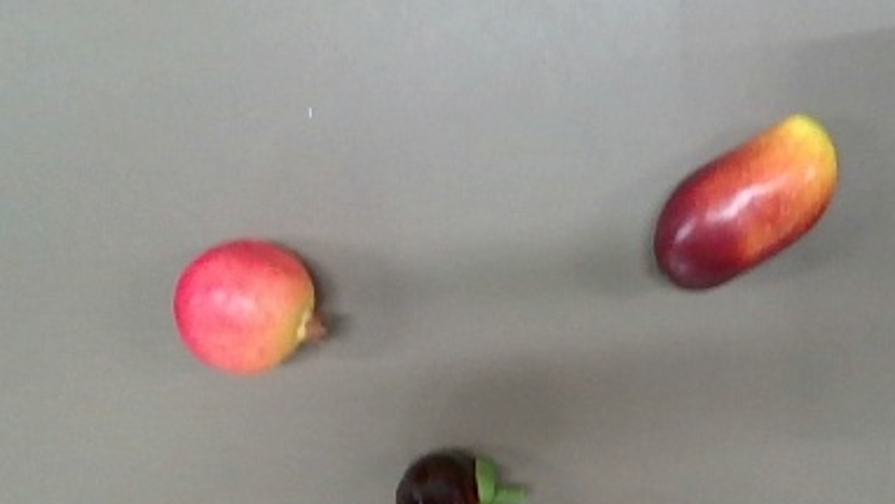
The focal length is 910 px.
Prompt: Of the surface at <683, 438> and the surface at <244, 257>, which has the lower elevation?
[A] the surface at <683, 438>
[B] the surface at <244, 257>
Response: [A] the surface at <683, 438>

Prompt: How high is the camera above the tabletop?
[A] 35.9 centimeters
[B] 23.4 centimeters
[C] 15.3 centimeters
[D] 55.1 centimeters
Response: [D] 55.1 centimeters

